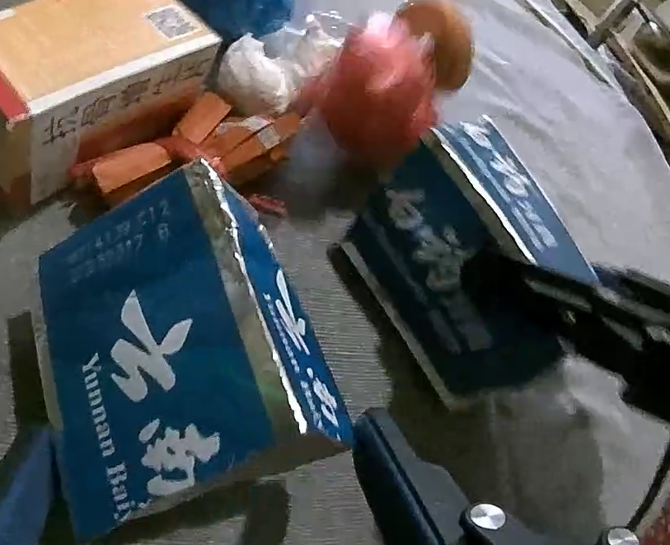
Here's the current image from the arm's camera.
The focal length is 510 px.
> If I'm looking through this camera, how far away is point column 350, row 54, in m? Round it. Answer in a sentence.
From the lens, point column 350, row 54 is about 0.18 metres away.
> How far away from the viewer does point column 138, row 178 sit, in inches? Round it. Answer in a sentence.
The estimated depth of point column 138, row 178 from the camera is 6 inches.
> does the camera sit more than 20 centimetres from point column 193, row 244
no
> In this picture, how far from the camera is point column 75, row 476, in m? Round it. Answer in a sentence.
From the viewpoint of this photo, point column 75, row 476 is 0.09 metres away.
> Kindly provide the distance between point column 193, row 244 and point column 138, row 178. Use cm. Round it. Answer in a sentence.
Point column 193, row 244 and point column 138, row 178 sit about 6 centimetres from each other.
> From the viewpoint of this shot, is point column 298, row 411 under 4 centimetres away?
no
